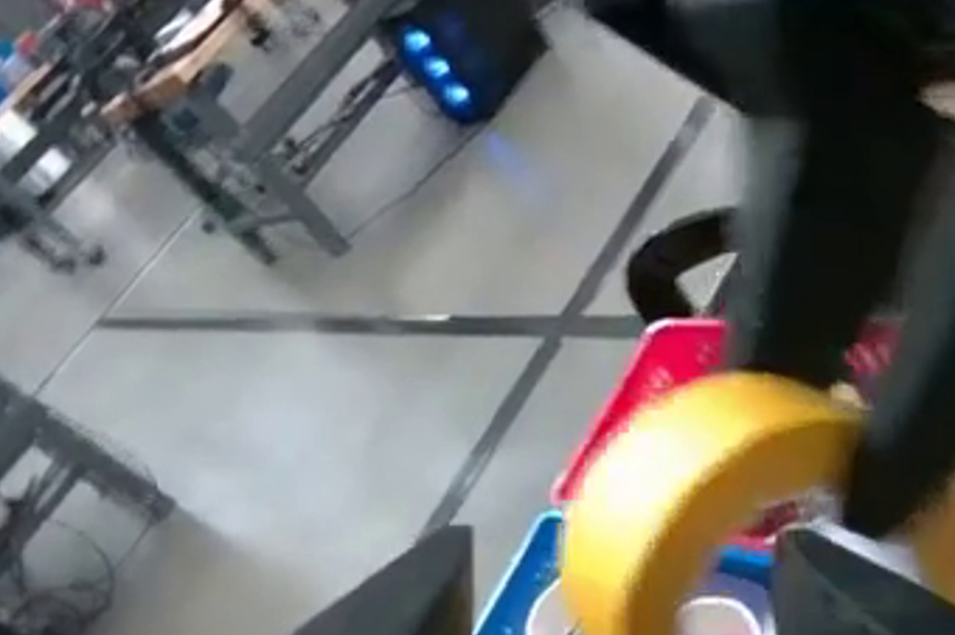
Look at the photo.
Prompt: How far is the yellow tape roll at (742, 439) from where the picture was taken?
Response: 122 mm

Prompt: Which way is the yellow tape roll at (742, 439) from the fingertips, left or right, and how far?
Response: right 16 mm

